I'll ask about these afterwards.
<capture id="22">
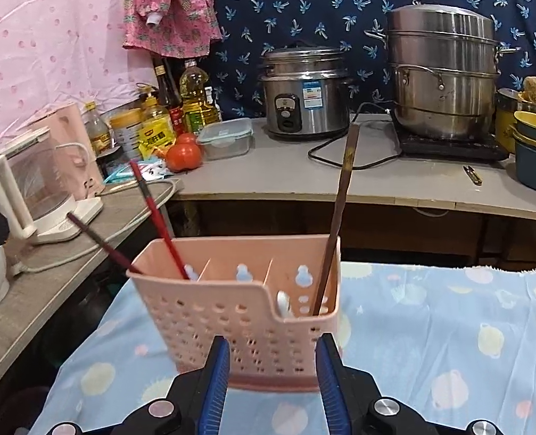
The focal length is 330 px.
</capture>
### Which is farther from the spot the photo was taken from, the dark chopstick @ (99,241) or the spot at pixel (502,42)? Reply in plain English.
That would be the spot at pixel (502,42).

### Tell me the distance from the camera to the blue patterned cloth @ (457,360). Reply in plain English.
28.3 centimetres, roughly.

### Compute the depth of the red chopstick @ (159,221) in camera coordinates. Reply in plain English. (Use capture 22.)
Somewhere near 30.8 centimetres.

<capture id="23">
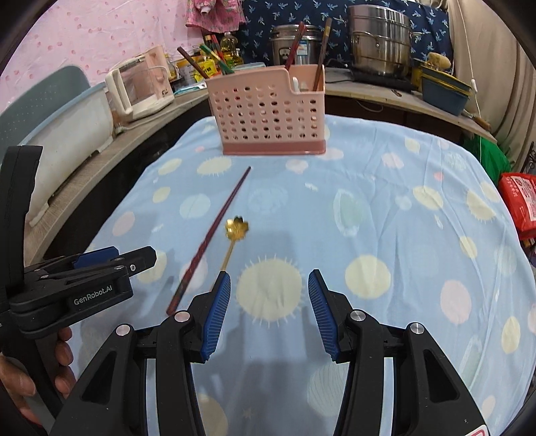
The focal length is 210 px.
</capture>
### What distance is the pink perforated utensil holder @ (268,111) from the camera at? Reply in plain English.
The pink perforated utensil holder @ (268,111) sits about 27.9 centimetres away.

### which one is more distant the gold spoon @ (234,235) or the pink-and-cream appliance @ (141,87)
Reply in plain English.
Farther: the pink-and-cream appliance

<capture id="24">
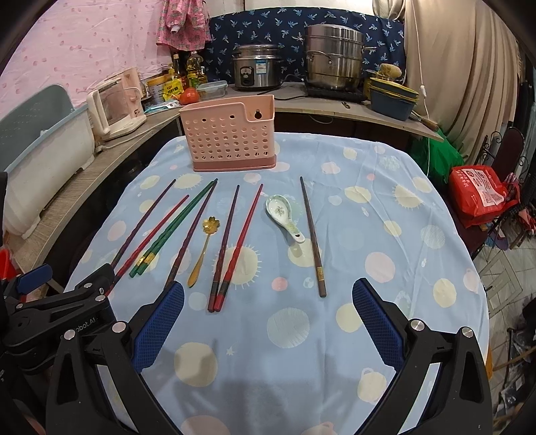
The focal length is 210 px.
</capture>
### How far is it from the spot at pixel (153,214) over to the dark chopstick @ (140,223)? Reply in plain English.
I get 3.2 centimetres.

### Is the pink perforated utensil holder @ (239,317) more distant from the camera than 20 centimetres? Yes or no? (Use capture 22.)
yes

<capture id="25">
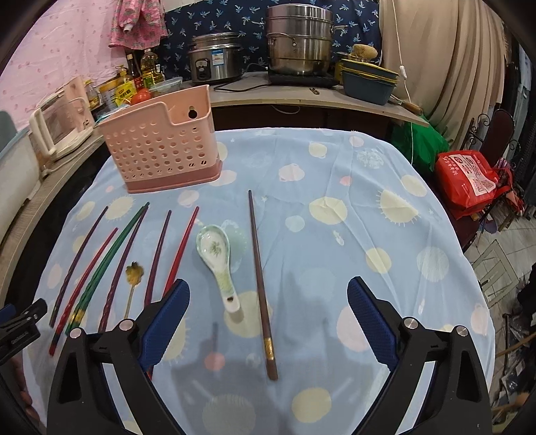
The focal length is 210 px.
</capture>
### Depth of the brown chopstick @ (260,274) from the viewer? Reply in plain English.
It's 20.9 centimetres away.

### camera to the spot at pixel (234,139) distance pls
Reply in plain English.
Estimated at 37.3 centimetres.

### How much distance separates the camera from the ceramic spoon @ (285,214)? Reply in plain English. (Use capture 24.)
Estimated at 32.1 centimetres.

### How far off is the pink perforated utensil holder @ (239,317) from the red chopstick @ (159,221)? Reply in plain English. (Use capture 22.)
Estimated: 12.3 centimetres.

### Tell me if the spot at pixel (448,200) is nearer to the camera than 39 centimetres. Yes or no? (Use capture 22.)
no

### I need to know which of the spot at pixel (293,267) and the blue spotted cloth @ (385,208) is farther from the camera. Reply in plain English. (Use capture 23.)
The more distant is the blue spotted cloth @ (385,208).

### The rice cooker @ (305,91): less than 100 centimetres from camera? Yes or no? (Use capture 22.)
yes

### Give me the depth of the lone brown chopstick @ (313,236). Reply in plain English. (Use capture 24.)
Looks like 29.1 centimetres.

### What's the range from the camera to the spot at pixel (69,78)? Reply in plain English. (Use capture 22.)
Estimated at 78.4 centimetres.

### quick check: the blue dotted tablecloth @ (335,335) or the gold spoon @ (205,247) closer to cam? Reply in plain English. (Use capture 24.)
The blue dotted tablecloth is nearer.

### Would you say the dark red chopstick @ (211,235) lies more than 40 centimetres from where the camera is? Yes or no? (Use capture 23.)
no

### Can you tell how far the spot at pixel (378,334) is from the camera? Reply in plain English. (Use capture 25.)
It's 7.0 centimetres away.

